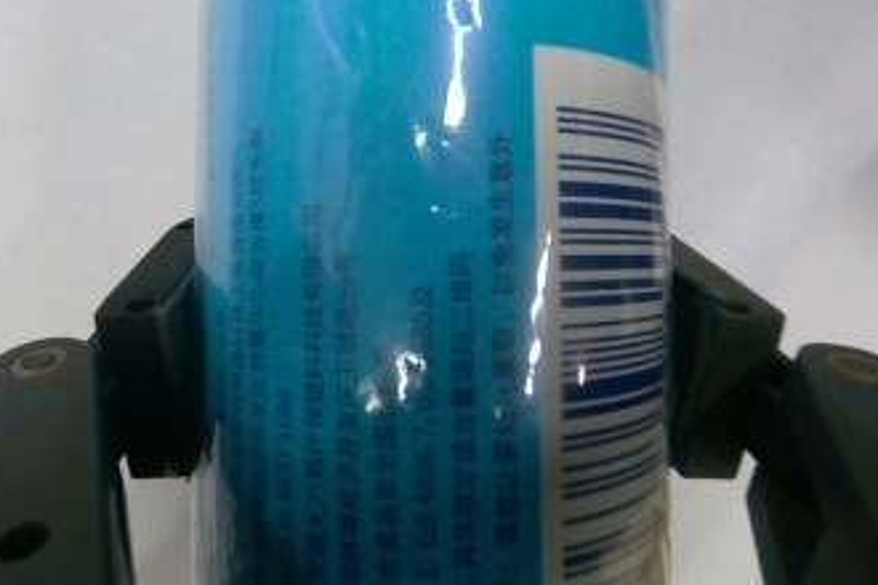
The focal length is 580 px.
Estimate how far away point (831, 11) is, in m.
0.13
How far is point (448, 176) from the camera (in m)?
0.06
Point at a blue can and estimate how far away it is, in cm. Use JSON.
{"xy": [435, 240], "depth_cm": 6.1}
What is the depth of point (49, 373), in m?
0.07
